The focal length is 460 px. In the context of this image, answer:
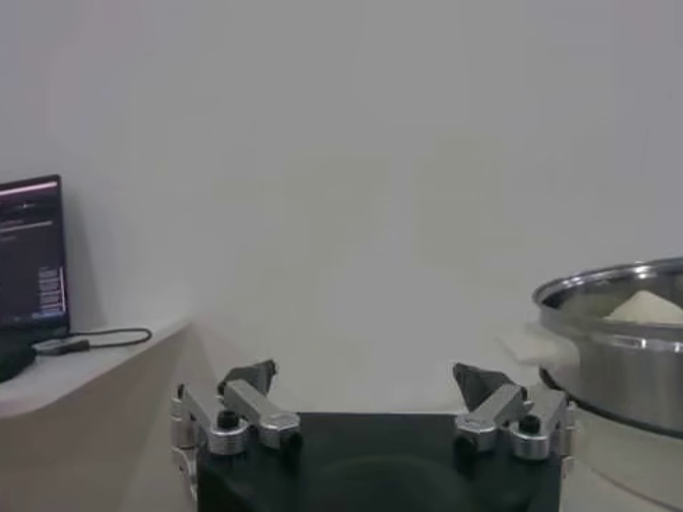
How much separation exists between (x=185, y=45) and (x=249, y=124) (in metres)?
0.169

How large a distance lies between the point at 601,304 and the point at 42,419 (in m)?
0.897

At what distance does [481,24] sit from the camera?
2.259 feet

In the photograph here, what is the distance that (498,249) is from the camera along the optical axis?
2.300 ft

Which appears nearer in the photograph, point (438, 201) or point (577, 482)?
point (577, 482)

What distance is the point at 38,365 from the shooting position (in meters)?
0.546

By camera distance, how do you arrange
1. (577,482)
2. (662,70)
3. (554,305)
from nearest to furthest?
(577,482) < (554,305) < (662,70)

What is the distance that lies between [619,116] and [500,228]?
0.785 ft

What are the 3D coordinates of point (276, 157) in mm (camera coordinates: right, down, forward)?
(-104, -157, 735)

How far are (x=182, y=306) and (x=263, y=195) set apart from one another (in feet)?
0.755

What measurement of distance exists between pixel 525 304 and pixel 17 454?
91.2 cm

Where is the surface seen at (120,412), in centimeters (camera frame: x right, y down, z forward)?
(-38.1, 26.9, 78.9)

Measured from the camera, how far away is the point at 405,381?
0.730 meters

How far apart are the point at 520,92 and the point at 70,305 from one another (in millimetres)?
786

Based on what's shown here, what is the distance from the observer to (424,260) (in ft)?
2.347

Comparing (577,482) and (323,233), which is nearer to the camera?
(577,482)

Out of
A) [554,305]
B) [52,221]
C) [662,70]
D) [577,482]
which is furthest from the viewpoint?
[52,221]

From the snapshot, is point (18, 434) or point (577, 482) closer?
point (577, 482)

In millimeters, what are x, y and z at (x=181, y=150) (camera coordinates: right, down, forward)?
(-262, -172, 753)

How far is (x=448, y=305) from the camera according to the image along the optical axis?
71.5 cm

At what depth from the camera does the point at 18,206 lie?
0.765 m

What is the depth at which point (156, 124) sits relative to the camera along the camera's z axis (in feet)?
2.479

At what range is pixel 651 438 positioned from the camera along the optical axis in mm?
301
